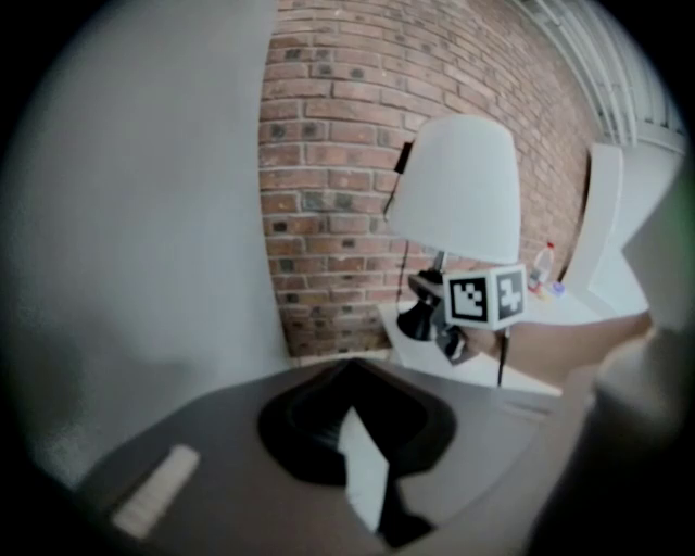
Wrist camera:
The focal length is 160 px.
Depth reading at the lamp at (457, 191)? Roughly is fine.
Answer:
The z-distance from the camera to the lamp at (457, 191) is 15 centimeters.
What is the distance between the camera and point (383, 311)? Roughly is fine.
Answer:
In camera coordinates, point (383, 311) has a depth of 38 centimeters.
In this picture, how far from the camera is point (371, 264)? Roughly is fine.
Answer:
Relative to the camera, point (371, 264) sits at a depth of 50 centimeters.
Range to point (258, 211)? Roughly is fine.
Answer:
Seen from the camera, point (258, 211) lies at a depth of 31 centimeters.
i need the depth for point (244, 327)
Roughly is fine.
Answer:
From the lens, point (244, 327) is about 24 centimeters away.
